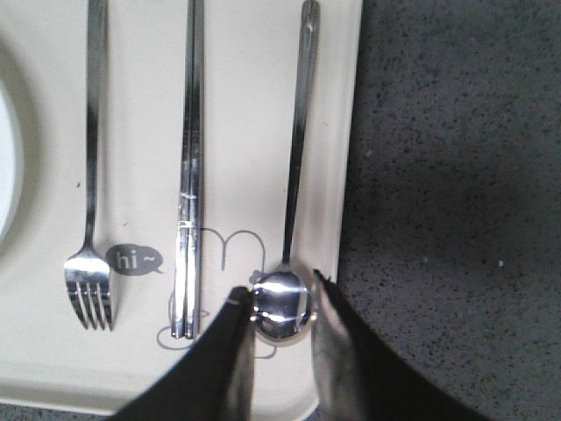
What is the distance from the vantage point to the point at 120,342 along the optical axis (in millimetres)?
244

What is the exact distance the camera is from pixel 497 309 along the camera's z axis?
0.234m

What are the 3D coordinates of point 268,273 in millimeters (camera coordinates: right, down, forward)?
(-5, 40, 237)

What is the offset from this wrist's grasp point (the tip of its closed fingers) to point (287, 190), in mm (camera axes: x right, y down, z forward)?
(3, -37, 117)

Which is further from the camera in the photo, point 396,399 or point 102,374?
point 102,374

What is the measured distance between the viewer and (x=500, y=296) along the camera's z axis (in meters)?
0.233

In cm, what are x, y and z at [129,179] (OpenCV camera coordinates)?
(-8.1, -1.2, 23.8)

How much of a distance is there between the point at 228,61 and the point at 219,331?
17.4 cm

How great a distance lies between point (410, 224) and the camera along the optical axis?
233 mm

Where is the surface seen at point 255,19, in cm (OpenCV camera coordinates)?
(-1.2, -9.5, 22.8)

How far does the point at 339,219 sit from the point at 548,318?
0.408 ft

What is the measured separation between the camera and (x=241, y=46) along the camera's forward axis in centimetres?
23.0

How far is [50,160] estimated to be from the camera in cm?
23.9

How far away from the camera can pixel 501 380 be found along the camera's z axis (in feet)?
0.774

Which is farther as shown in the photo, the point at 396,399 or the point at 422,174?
the point at 422,174

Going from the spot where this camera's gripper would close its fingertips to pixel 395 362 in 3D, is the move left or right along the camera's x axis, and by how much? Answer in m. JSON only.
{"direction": "right", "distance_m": 0.018}

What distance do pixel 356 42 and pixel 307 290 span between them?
131mm

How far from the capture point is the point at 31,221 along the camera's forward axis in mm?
242

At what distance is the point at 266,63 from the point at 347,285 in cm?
12.7

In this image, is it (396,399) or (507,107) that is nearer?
(396,399)

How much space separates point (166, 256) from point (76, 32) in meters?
0.129

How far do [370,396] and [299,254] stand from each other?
16.8 centimetres

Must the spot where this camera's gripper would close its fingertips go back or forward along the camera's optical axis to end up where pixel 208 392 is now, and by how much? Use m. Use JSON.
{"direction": "back", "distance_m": 0.047}

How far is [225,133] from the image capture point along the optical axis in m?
0.234

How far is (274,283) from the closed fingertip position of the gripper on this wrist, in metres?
0.117
